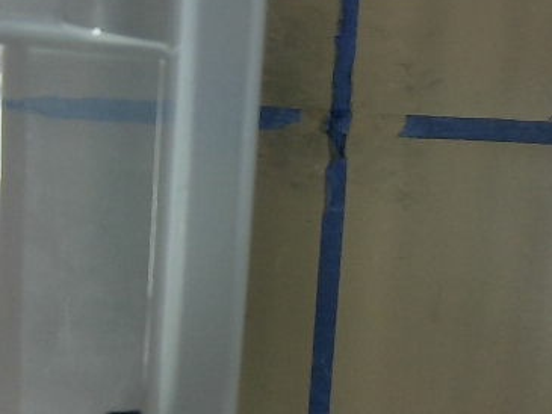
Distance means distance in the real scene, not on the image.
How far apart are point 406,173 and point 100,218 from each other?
0.456 ft

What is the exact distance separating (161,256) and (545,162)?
17.9 cm

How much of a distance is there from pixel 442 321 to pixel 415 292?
0.019m

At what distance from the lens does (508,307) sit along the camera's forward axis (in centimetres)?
32.6

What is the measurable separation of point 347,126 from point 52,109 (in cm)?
13.0

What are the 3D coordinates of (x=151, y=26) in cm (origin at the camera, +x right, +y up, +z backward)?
(-5.4, 7.8, -30.1)

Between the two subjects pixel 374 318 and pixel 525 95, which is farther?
pixel 374 318

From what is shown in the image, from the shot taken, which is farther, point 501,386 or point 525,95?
point 501,386

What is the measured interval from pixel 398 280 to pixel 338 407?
6.8 centimetres

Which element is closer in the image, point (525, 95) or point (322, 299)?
point (525, 95)

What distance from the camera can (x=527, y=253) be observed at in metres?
0.320

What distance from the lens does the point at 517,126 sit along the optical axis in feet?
1.010

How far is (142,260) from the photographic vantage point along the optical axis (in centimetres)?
32.3

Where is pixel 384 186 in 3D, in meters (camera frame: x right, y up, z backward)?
(0.049, 0.009, -0.315)

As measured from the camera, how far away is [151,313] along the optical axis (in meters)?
0.328

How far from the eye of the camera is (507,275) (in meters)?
0.323

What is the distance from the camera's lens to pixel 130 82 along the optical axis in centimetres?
30.6

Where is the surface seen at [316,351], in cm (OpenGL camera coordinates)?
(1.9, -6.8, -33.2)

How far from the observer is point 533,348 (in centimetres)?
33.0

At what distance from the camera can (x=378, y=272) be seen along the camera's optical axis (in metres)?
0.323

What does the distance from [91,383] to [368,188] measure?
0.518 ft
